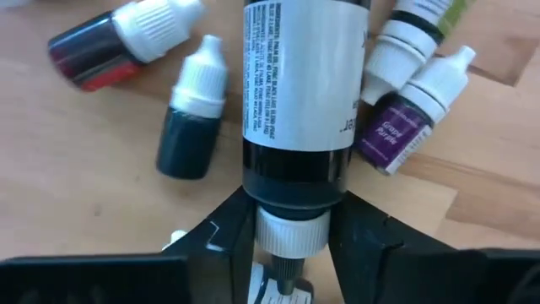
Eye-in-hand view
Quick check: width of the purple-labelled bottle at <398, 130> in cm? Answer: Approximately 1.7 cm.
